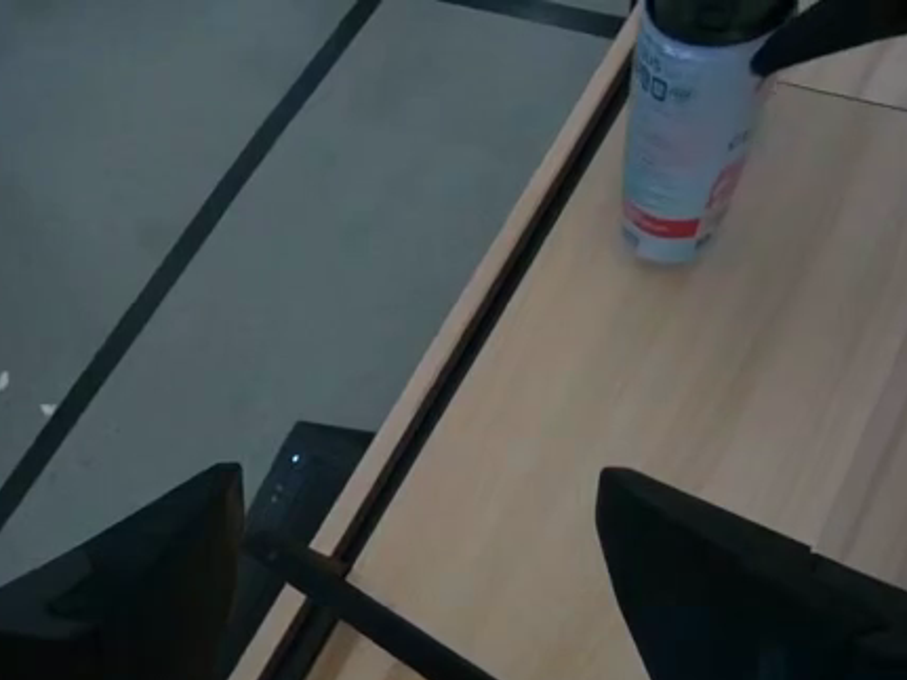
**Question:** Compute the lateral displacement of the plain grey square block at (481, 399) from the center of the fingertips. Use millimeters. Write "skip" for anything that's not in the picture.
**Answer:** skip

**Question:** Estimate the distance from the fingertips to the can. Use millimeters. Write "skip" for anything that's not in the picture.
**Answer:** The can is 247 millimetres away.

